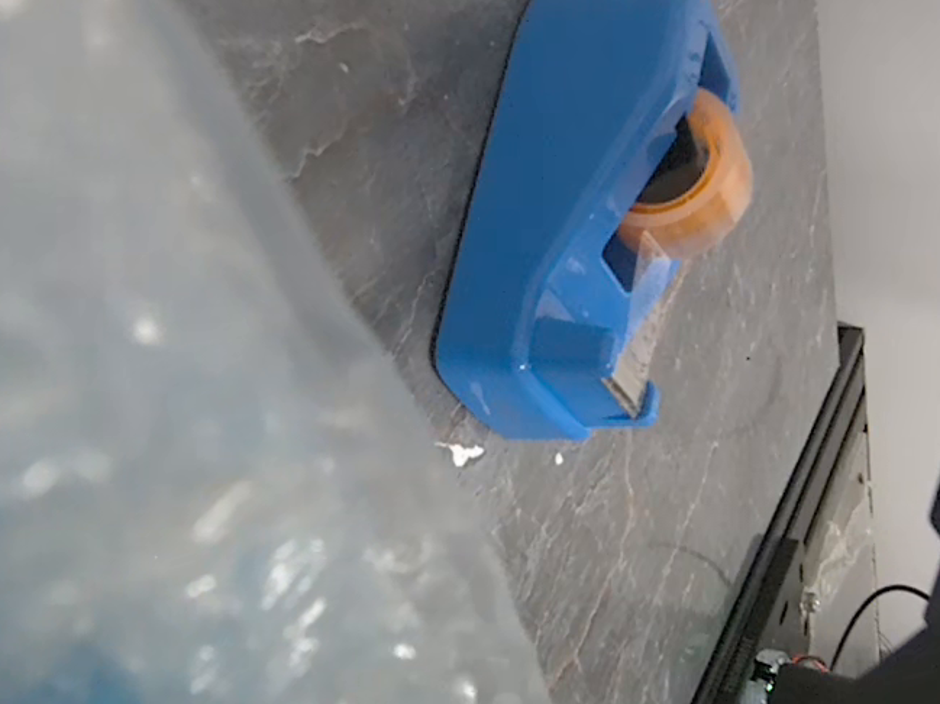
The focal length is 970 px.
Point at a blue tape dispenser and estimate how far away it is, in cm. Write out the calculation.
Position in the image: (572, 213)
Edges: (475, 177), (717, 244)
Span in the image = √((717 - 475)² + (244 - 177)²) = 251 px
Physical span ≈ 6.7 cm
Depth = focal length · physical span / span in the image = 970 · 6.7 / 251 = 25.9 cm
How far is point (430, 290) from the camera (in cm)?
24.3
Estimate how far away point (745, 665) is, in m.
0.449
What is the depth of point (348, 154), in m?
0.214
